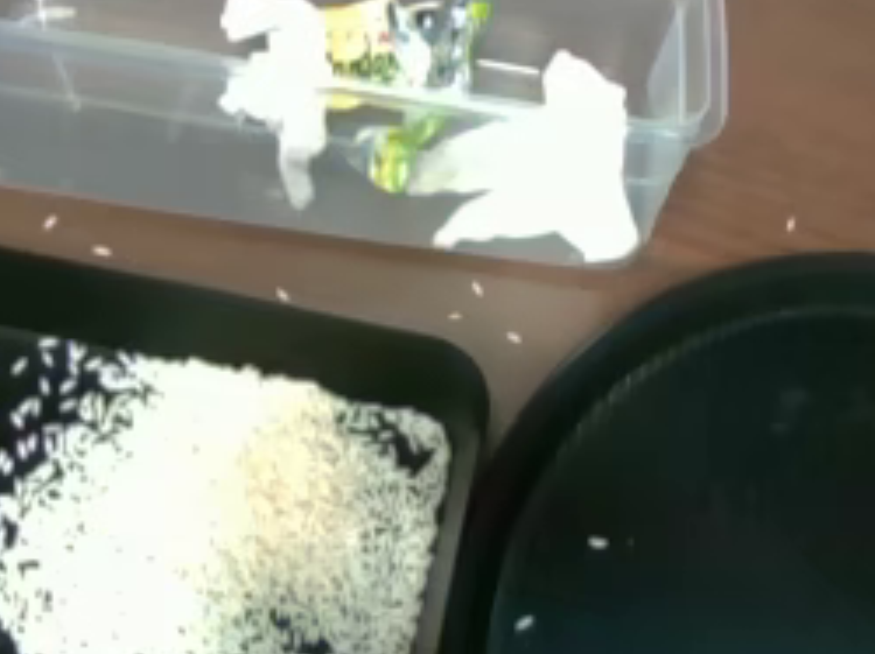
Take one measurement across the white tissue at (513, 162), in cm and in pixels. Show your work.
Real size ~ 8.0 cm
Endpoints: (413, 170), (622, 154)
Size in pixels = sqrt((622 - 413)**2 + (170 - 154)**2) = 210 px
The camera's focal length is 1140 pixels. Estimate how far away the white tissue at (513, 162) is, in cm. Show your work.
Depth = focal length * real size / size in pixels = 1140 * 8.0 / 210 = 43.4 cm
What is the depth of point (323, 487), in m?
0.40
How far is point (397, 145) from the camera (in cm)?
42.4
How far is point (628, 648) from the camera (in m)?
0.39
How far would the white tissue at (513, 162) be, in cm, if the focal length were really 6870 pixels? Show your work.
Depth = focal length * real size / size in pixels = 6870 * 8.0 / 210 = 261.7 cm
